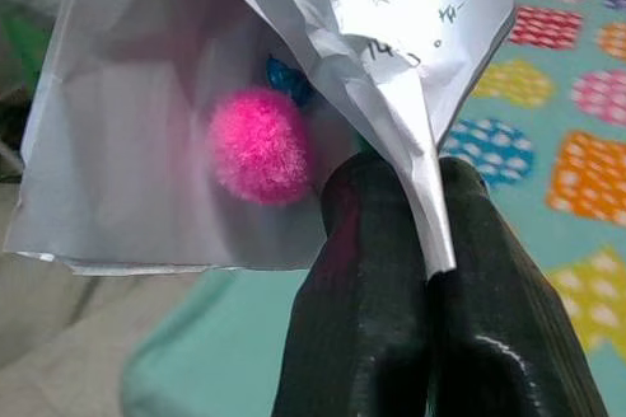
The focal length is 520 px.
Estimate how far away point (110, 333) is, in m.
0.891
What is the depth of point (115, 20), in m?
0.083
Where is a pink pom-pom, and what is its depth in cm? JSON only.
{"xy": [260, 146], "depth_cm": 9.6}
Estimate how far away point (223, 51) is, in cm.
10.1
